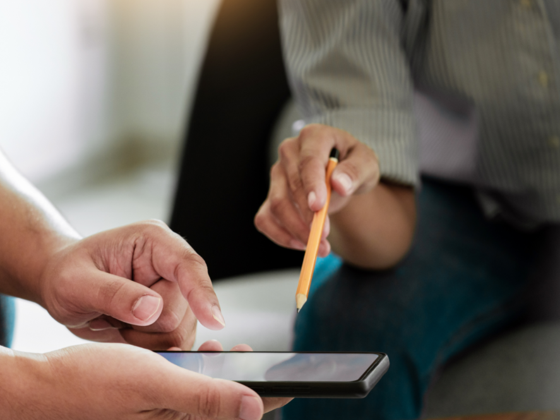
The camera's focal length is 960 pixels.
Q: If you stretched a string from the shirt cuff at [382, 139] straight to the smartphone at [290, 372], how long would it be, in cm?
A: 30.5 centimetres
